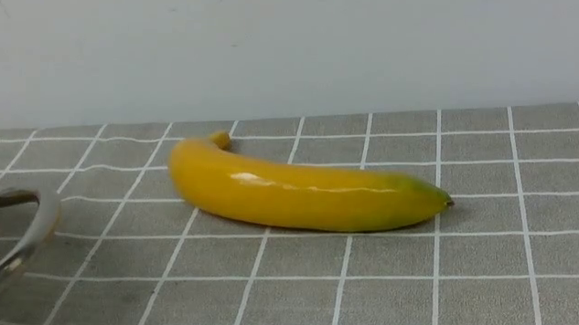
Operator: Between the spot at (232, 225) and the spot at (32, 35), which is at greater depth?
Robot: The spot at (32, 35)
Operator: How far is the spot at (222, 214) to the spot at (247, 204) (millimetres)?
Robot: 25 millimetres
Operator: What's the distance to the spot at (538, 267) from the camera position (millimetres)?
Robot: 400 millimetres
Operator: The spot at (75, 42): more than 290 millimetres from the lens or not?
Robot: Yes
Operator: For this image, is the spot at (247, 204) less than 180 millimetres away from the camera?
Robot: No
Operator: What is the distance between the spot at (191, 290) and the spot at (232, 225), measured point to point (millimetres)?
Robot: 59 millimetres
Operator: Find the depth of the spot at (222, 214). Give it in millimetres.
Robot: 473 millimetres
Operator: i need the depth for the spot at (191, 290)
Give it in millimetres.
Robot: 427 millimetres
